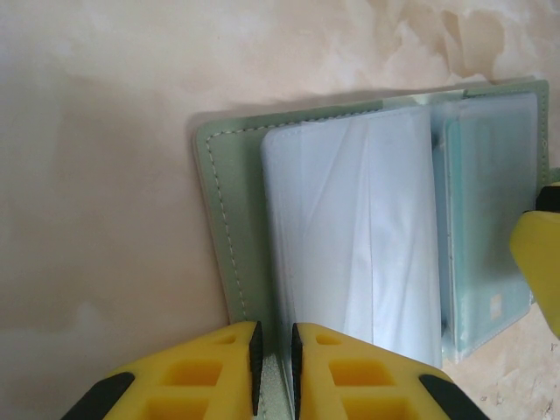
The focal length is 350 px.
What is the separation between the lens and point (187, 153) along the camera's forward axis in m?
0.081

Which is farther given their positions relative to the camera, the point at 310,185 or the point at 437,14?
the point at 437,14

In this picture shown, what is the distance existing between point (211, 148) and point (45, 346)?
56 millimetres

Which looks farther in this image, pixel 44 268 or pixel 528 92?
pixel 528 92

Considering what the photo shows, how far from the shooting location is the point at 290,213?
8.8 cm

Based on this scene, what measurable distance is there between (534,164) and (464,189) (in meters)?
0.049

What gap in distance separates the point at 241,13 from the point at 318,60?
25mm

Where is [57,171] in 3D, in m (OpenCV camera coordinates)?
(-0.044, -0.008, 0.069)

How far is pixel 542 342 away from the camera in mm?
187

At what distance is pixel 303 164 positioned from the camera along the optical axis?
0.088m

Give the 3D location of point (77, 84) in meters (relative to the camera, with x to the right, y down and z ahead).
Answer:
(-0.040, -0.026, 0.069)

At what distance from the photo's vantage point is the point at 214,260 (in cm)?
8.8

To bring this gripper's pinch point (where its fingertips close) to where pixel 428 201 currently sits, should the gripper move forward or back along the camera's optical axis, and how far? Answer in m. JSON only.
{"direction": "forward", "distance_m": 0.019}

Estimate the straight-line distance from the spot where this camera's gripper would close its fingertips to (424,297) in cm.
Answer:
5.5

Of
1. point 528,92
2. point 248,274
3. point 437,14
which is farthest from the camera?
point 528,92

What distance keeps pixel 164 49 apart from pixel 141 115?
1.6 centimetres

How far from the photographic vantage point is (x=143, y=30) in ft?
0.241

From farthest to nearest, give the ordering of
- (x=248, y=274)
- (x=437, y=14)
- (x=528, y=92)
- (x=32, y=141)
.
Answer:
(x=528, y=92), (x=437, y=14), (x=248, y=274), (x=32, y=141)

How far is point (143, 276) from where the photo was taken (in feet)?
0.261

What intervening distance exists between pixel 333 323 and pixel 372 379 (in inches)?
1.10

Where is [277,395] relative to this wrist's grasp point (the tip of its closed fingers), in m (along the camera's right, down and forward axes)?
(0.000, 0.018, 0.004)

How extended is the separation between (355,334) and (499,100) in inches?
3.91

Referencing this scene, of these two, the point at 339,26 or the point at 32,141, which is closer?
the point at 32,141

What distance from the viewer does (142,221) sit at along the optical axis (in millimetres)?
78

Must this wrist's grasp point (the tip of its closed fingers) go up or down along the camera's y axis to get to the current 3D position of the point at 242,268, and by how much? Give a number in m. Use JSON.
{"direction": "up", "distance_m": 0.020}

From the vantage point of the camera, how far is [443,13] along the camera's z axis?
11.9 cm

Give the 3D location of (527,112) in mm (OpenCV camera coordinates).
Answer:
(100, -40, 134)
